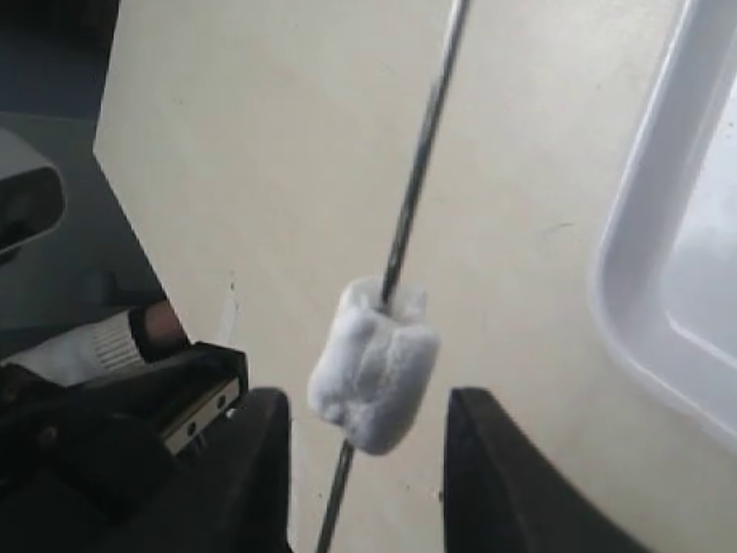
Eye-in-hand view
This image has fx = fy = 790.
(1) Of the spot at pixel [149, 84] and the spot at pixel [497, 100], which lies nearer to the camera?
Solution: The spot at pixel [497, 100].
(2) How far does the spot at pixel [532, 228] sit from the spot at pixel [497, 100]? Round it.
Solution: 2 in.
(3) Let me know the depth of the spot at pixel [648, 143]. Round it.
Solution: 9 in.
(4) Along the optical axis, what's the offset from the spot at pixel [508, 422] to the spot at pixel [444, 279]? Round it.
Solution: 8 in.
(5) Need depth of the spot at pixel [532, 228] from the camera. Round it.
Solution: 11 in.
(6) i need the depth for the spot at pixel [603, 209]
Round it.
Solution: 10 in.
